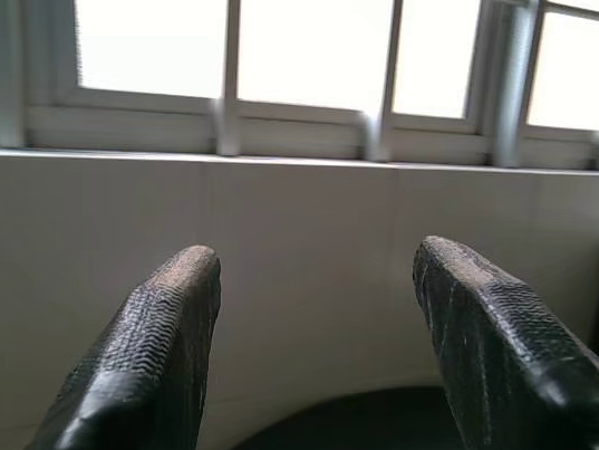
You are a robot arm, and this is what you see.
Prompt: Would you say the surface at (16, 195) sits under 10 centimetres away from the camera? True or false?
Response: false

Prompt: Compute the depth of the surface at (361, 169) in camera coordinates. Give it in cm. A rough figure will do. Write numbers in words.
Response: forty-four centimetres

Prompt: i need the depth for the surface at (423, 187)
Give it in cm. A rough figure will do. Write numbers in words.
Response: forty-eight centimetres

Prompt: Which lies at a shorter distance from the camera: the surface at (318, 128) or the surface at (171, 271)?
Response: the surface at (171, 271)

